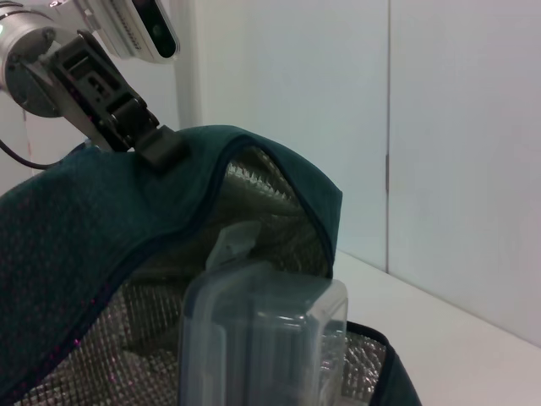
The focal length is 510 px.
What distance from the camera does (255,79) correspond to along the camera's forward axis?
2.669 ft

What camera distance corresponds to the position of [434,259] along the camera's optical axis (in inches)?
21.22

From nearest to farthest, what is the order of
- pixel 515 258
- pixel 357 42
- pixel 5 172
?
pixel 515 258
pixel 357 42
pixel 5 172

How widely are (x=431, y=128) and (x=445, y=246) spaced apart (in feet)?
0.391

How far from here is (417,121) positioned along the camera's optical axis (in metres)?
0.518

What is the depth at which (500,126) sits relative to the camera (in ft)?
1.445

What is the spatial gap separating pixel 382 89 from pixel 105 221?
41.5 cm

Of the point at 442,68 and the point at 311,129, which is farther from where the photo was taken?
the point at 311,129

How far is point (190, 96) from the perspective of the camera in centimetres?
109.0

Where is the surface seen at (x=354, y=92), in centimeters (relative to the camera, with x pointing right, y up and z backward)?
(9.1, 13.0, -59.7)

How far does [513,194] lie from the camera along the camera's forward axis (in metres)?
0.441

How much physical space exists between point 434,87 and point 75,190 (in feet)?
1.243

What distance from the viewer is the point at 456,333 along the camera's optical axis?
503 mm

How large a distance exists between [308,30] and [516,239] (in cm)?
37.1

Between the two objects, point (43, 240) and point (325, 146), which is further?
point (325, 146)

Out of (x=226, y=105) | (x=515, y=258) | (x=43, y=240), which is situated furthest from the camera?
(x=226, y=105)

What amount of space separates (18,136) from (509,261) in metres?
1.237

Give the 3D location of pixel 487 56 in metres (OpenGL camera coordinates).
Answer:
(0.178, 0.125, -0.435)

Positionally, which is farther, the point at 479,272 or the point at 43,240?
the point at 479,272

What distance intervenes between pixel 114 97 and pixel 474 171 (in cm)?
34.5

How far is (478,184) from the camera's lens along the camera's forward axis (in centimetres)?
46.9

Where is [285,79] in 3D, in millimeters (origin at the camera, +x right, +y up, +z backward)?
(13, 179, -732)

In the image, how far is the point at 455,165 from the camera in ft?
1.598
